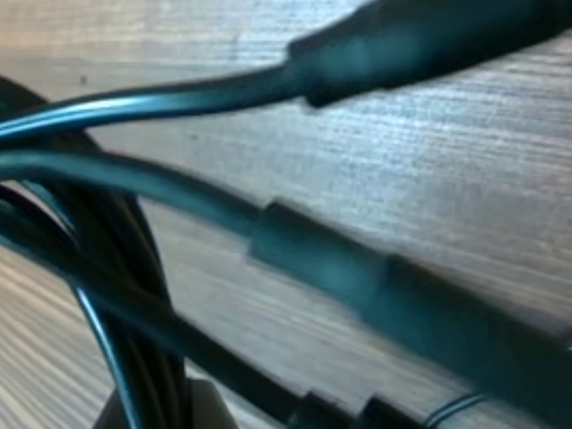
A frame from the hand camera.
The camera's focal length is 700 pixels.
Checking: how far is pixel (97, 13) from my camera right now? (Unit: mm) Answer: It's about 360 mm away.
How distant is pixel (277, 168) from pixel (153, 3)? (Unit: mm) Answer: It comes to 116 mm.
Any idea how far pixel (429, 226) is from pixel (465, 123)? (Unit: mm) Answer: Somewhere around 36 mm.
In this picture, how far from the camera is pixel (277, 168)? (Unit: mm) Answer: That's 283 mm.
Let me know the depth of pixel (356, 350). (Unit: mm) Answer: Somewhere near 261 mm.
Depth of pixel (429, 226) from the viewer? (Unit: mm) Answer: 243 mm from the camera.
